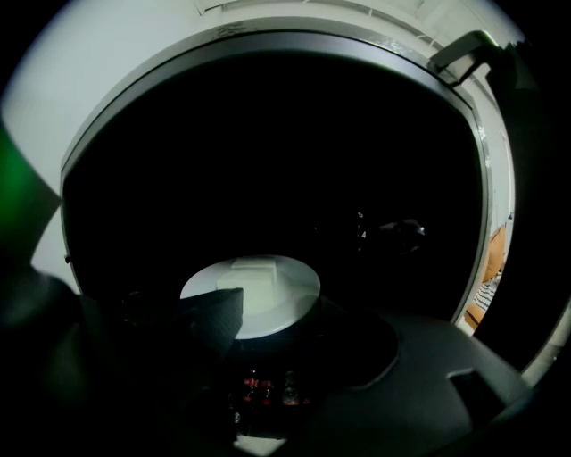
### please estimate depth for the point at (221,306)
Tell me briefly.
In camera coordinates, the point at (221,306) has a depth of 6.4 centimeters.

